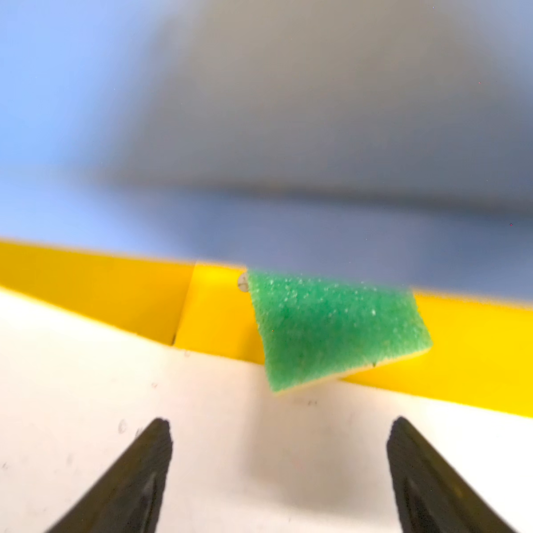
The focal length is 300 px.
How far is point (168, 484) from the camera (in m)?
0.140
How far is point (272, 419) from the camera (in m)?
0.144
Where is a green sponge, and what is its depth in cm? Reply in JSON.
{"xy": [332, 328], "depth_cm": 12.7}
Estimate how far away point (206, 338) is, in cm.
15.2
